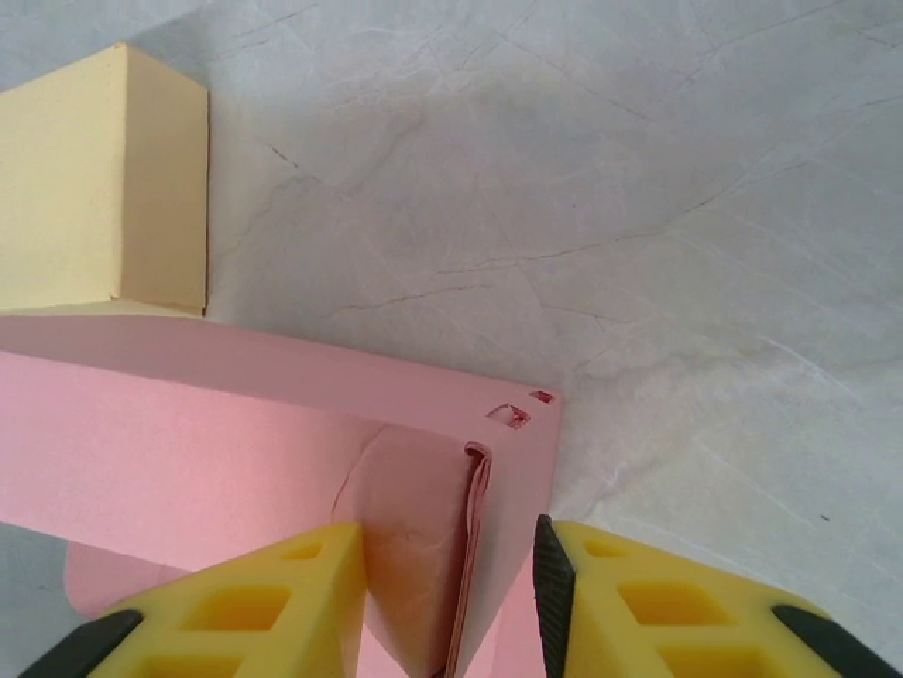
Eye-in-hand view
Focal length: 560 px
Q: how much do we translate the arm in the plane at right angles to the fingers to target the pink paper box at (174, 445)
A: Left: 5.5 centimetres / up: 0.6 centimetres.
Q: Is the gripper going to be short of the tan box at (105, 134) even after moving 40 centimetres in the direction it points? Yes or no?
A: No.
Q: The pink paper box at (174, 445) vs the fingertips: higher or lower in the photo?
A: Higher.
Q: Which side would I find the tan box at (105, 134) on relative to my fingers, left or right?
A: Left.
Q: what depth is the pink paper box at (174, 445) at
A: 10.8 centimetres.
